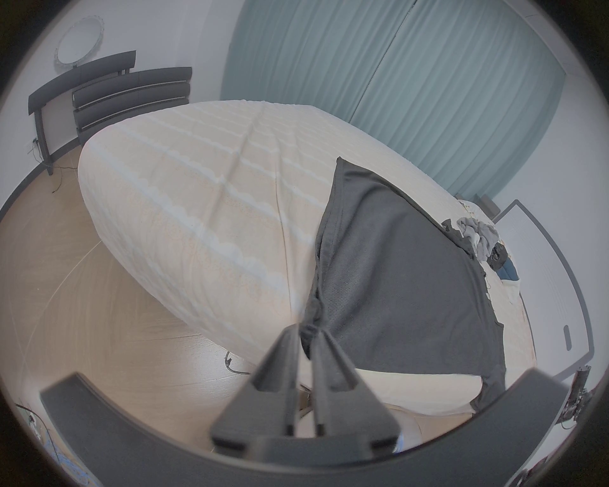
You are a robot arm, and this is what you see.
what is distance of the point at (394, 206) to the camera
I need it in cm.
32.0
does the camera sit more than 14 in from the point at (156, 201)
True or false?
False
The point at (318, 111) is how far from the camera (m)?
0.941
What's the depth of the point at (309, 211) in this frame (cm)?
23.0
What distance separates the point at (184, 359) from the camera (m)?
0.351
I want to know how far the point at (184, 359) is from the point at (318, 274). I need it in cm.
50.8
